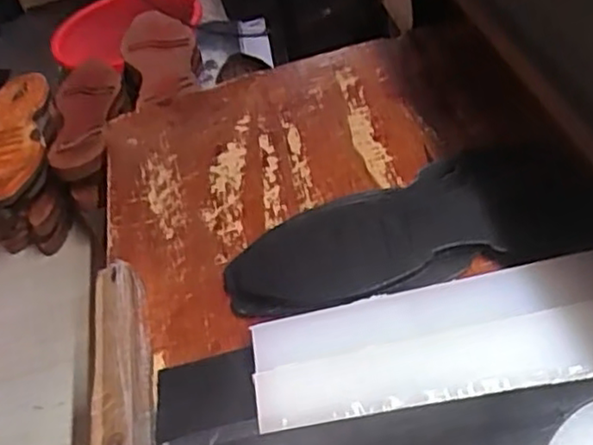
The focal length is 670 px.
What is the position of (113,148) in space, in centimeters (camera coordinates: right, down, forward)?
(-21.5, -8.5, 79.8)

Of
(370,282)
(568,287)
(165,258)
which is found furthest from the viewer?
(165,258)

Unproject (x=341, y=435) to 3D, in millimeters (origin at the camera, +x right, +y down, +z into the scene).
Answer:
(29, 136, 421)

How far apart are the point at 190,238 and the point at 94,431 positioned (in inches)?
8.57

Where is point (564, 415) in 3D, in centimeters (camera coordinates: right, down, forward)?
(16.3, 11.7, 40.1)

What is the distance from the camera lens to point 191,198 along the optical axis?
69.4cm

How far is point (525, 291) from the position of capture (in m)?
0.479

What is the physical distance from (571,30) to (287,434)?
0.355 m

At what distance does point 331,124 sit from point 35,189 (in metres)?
0.469

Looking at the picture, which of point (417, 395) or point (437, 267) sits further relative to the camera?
point (437, 267)

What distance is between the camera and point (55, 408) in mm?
777

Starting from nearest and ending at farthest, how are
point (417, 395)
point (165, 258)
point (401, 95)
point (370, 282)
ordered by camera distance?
1. point (417, 395)
2. point (370, 282)
3. point (165, 258)
4. point (401, 95)

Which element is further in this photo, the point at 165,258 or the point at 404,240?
the point at 165,258

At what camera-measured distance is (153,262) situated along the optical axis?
63.9cm

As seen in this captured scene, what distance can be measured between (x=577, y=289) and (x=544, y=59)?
18.0cm

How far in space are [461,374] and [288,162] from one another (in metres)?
0.331

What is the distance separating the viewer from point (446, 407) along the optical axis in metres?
0.420

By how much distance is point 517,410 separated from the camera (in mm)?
409

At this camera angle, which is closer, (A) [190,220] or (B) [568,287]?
(B) [568,287]

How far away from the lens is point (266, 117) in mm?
758

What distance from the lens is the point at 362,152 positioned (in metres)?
0.682

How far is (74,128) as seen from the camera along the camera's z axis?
1000mm

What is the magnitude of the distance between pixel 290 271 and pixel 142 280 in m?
0.145
